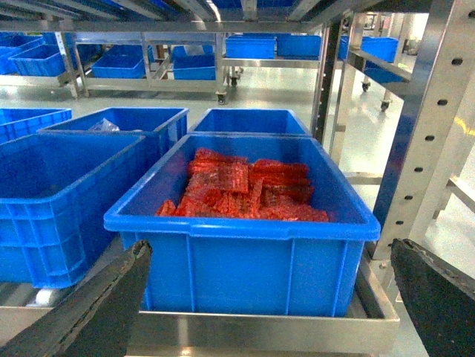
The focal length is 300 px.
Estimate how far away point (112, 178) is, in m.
0.606
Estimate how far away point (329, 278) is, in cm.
39.1
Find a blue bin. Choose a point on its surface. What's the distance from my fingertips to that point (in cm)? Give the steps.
Where the fingertips would meet: at (269, 252), depth ~ 10.1 cm
Blue bin: at (221, 265), depth ~ 38.8 cm
Ahead = object depth - fingertip depth = 38.8 - 10.1 = 28.7 cm
Right of the fingertips ~ -3.7 cm
Down from the fingertips ~ 8.2 cm
Straight-line distance = sqrt(ahead**2 + right**2 + down**2) = sqrt(28.7**2 + (-3.7)**2 + 8.2**2) = 30.1 cm
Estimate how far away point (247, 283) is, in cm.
39.9
